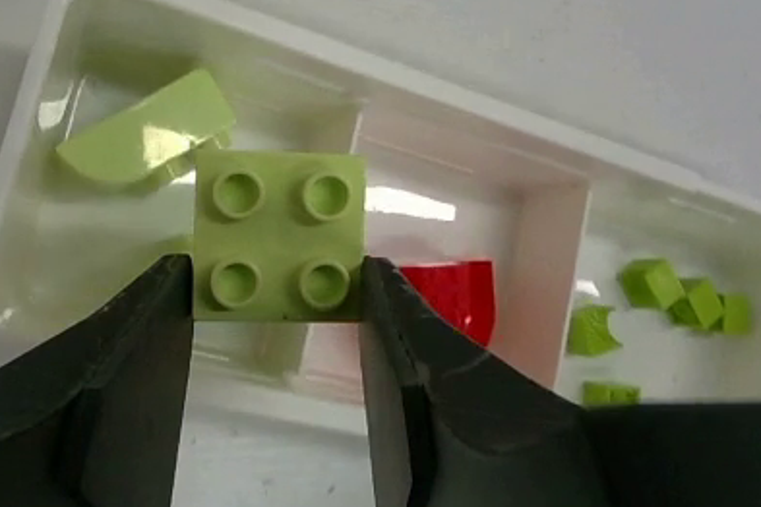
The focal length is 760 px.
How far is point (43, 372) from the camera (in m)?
0.09
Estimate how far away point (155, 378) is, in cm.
10.7
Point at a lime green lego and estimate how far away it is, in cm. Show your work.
Position in the image: (277, 217)
Edges: (195, 234), (363, 240)
Size in the image = √((363 − 195)² + (240 − 234)²) = 168 px
Real size ≈ 3.2 cm
Distance = focal length × real size ÷ size in the image = 760 × 3.2 ÷ 168 = 14.5 cm
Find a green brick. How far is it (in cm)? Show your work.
Position in the image: (698, 310)
Edges: (690, 326), (708, 281)
Size in the image = √((708 − 690)² + (326 − 281)²) = 48 px
Real size ≈ 1.9 cm
Distance = focal length × real size ÷ size in the image = 760 × 1.9 ÷ 48 = 30.1 cm
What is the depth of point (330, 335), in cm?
25.3
